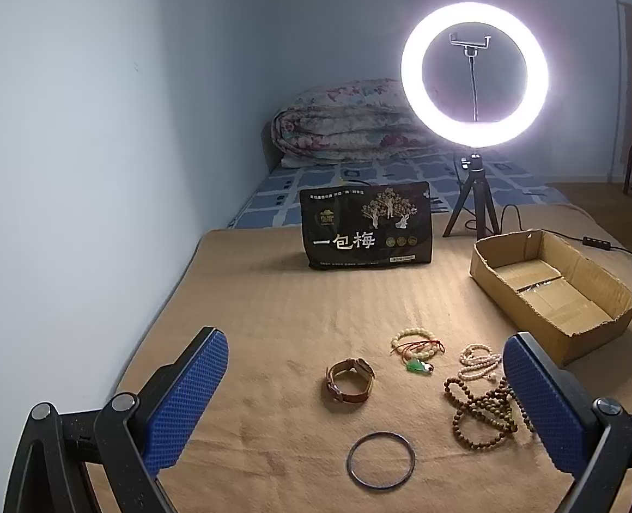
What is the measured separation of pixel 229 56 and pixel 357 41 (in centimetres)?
88.4

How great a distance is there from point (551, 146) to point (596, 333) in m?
1.93

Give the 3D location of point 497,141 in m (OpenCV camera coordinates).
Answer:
(0.318, -0.204, 0.507)

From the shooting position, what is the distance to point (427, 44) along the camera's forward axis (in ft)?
1.46

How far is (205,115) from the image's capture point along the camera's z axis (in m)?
0.80

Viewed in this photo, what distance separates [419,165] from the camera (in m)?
1.21

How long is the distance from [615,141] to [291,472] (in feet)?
8.55

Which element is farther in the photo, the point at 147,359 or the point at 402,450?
the point at 147,359

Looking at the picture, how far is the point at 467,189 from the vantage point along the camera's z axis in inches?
23.47

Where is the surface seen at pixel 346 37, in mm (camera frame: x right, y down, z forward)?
(124, -1134, 1472)

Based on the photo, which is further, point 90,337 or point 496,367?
point 90,337

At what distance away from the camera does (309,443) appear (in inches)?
13.13

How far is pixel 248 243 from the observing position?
77.4cm

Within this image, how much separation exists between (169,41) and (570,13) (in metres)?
2.16

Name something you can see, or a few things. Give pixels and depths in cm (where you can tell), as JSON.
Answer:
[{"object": "brown-strapped watch", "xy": [350, 380], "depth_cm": 40.4}, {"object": "black snack bag", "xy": [366, 234], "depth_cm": 60.8}, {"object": "ring light", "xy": [474, 77]}, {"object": "small white bead string", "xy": [478, 362]}, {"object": "tan blanket", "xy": [263, 308], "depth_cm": 55.8}, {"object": "thin dark bangle", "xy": [381, 462]}]

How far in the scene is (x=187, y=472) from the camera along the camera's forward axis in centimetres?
30.6

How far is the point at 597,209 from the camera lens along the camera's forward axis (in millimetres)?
1362

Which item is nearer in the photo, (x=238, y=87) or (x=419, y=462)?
(x=419, y=462)
